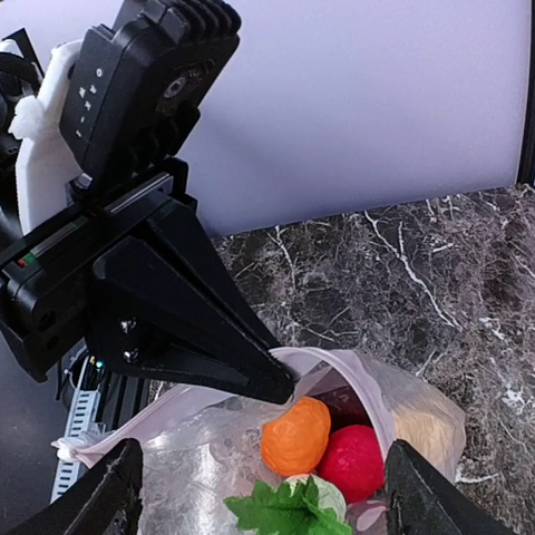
Q: Tell me: right or left, which direction moves the gripper away from the red ball near [353, 465]?
Options: left | right
A: left
Q: Is the gripper on the left-hand side of the orange ball near [293, 443]?
Options: No | Yes
A: Yes
Q: Is 10 inches of forward travel too little to carry the fingertips to the point where they line up with the orange ball near [293, 443]?
Options: No | Yes
A: No
